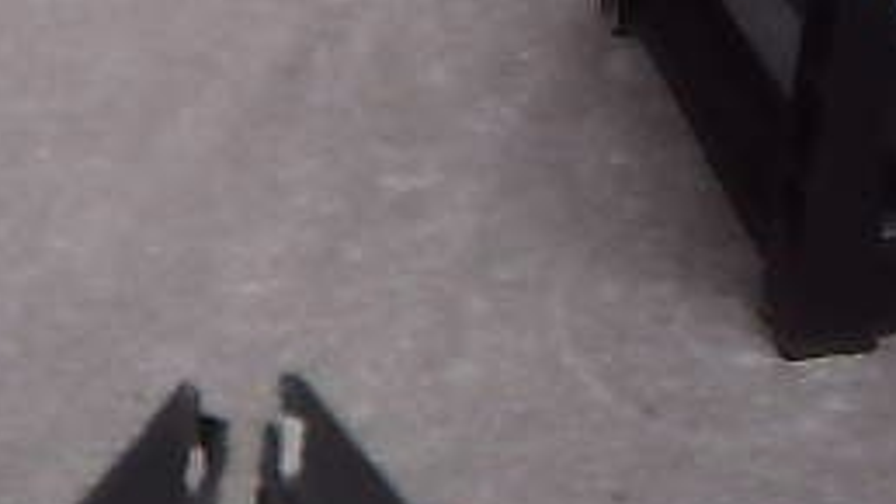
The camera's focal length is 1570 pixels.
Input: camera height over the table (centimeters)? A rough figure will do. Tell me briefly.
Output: The camera is 21 centimeters above the table.
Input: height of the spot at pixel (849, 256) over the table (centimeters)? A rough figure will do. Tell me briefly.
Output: Relative to the table, the height of the spot at pixel (849, 256) is 2 centimeters.
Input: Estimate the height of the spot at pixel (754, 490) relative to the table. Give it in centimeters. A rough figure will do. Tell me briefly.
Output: The spot at pixel (754, 490) is 0 centimeters above the table.
